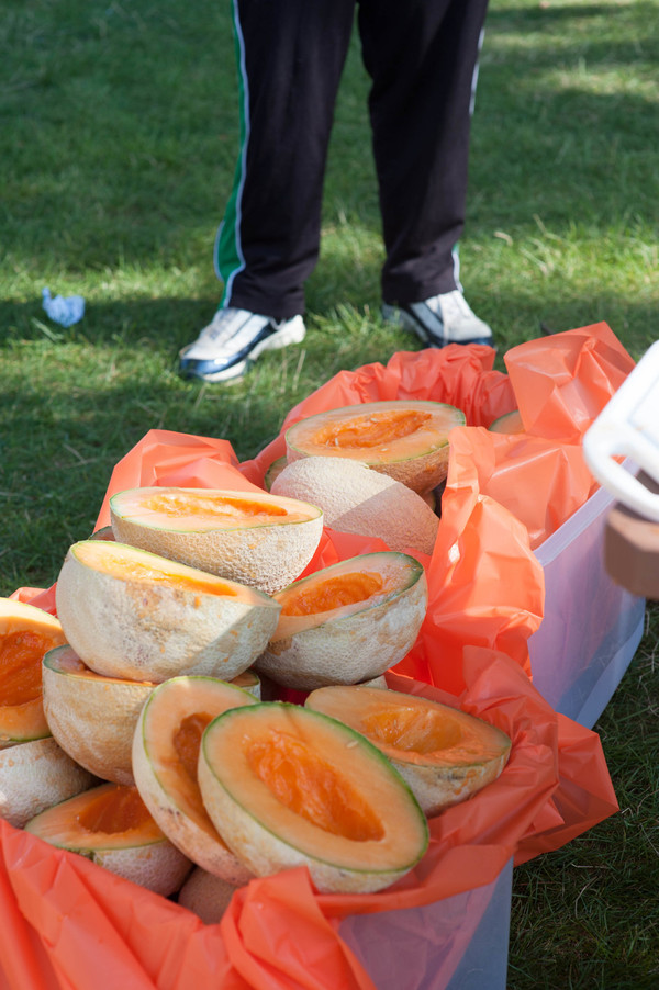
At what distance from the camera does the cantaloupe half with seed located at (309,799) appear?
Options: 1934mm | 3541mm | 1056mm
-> 1056mm
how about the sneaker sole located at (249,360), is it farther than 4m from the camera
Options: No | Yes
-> No
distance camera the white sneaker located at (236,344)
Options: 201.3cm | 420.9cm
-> 201.3cm
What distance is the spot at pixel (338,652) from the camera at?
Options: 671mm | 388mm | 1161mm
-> 1161mm
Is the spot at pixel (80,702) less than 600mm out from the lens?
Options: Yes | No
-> No
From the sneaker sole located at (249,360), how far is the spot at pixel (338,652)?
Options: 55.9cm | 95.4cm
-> 95.4cm
